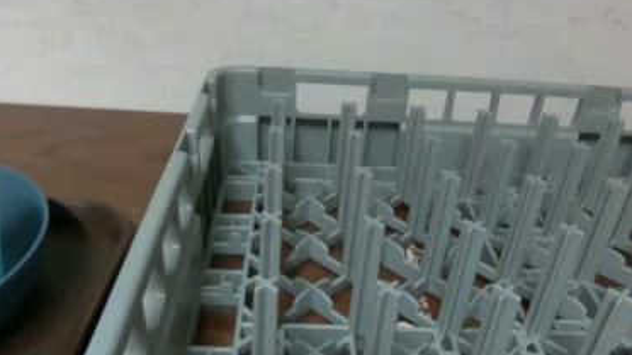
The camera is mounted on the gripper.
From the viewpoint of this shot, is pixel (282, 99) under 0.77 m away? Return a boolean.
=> True
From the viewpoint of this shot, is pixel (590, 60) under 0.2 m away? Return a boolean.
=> False
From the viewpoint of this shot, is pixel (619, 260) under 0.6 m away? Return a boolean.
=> True
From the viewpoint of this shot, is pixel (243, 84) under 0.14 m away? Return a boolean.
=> False
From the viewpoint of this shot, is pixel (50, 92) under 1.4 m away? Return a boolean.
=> True
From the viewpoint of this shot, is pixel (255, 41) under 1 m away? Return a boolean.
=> True
